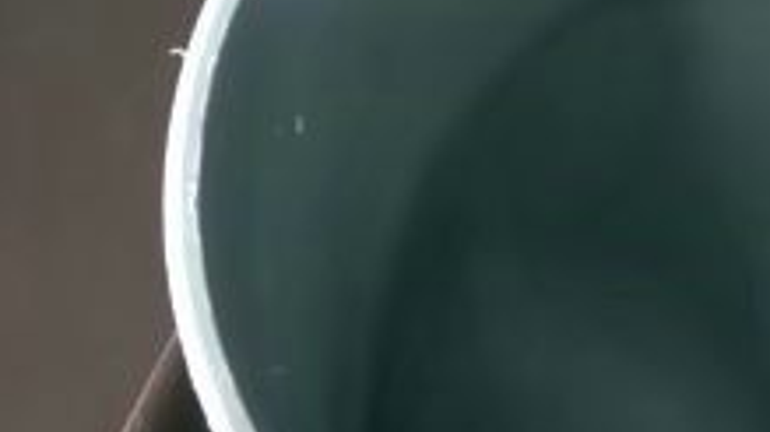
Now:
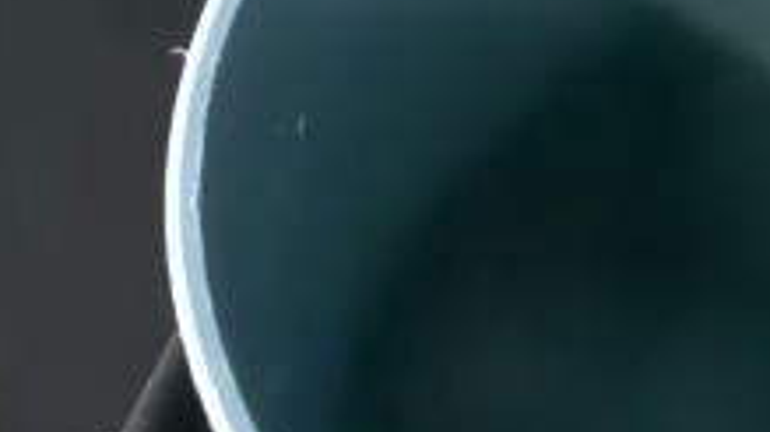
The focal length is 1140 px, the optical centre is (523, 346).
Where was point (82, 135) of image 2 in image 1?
[99, 423]
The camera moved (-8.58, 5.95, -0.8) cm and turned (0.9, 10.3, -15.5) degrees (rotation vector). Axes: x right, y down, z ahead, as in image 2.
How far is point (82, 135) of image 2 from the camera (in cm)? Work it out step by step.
In image 1: (99, 423)
Lens distortion: small
Corrected for the turn = (99, 423) rotated by (-0.9, -10.3, 15.5) degrees = (-160, 293)
Parallax in x = -160 − 82 = -242 px
Pixels from centre = -160 − 523 = -683 px
Depth = (focal length × move right − pixels from centre × move ahead) / parallax = (1140 × (-8.58) − (-683) × (-0.8)) / (-242) = (-9781.2 − 546.4) / (-242) = -10327.6 / (-242) = 42.7 cm
